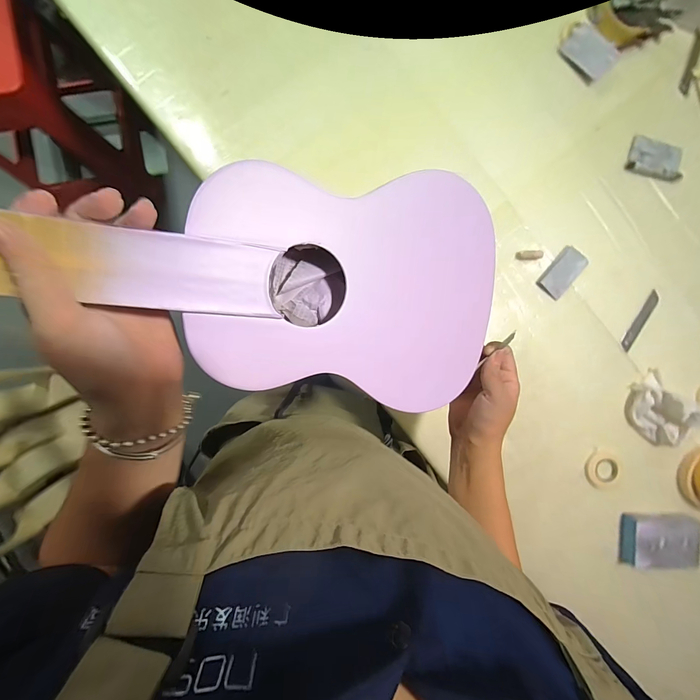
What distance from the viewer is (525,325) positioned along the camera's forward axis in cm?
49.9

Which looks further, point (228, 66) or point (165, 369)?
point (228, 66)

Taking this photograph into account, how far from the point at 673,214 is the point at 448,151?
358 millimetres

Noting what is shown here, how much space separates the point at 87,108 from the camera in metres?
1.097

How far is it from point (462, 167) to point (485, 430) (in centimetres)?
39.8

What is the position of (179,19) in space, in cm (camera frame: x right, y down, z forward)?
(-24.4, -47.3, 47.2)

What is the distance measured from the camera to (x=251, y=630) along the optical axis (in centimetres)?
14.0

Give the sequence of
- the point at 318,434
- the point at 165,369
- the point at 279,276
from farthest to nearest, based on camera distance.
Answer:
the point at 318,434, the point at 279,276, the point at 165,369

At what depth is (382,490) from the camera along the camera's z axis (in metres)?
0.217

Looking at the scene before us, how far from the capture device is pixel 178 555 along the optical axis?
0.521ft

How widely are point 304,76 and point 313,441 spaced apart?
522mm

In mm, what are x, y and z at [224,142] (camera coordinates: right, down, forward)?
(-182, -302, 480)

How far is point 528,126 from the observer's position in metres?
0.503

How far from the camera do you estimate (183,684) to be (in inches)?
5.01

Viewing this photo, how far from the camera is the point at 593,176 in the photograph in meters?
0.500

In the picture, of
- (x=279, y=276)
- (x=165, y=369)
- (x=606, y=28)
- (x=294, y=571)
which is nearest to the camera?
(x=294, y=571)

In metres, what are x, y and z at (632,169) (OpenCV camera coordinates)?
(0.420, -0.269, 0.493)

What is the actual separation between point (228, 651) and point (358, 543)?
2.68 inches

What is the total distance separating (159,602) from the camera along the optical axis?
0.459 feet

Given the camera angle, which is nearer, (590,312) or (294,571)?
(294,571)

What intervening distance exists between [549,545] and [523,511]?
0.191 feet

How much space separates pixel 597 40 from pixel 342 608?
0.749m

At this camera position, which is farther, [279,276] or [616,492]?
[616,492]
